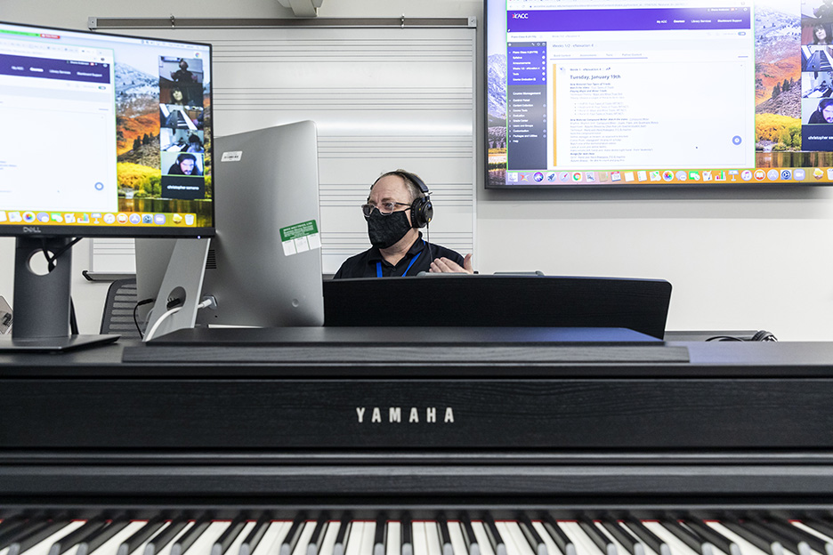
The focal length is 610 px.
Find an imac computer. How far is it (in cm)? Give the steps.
Pixel: (250, 238)
Edges: (202, 324), (312, 123)
Span in pixels = √((312 - 202)² + (324 - 123)²) = 229 px
Physical span ≈ 45.5 cm
Depth = focal length · physical span / span in pixels = 610 · 45.5 / 229 = 121.2 cm
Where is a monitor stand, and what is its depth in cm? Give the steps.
Pixel: (178, 286)
Edges: (162, 334), (192, 238)
Span in pixels = √((192 - 162)² + (334 - 238)²) = 101 px
Physical span ≈ 20.1 cm
Depth = focal length · physical span / span in pixels = 610 · 20.1 / 101 = 121.4 cm
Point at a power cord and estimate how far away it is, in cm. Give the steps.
Pixel: (174, 311)
Edges: (142, 337), (212, 297)
Span in pixels = √((212 - 142)² + (337 - 297)²) = 81 px
Physical span ≈ 15.9 cm
Depth = focal length · physical span / span in pixels = 610 · 15.9 / 81 = 119.7 cm
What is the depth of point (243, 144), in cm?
124.4
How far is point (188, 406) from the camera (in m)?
0.773
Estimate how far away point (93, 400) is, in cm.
77.5
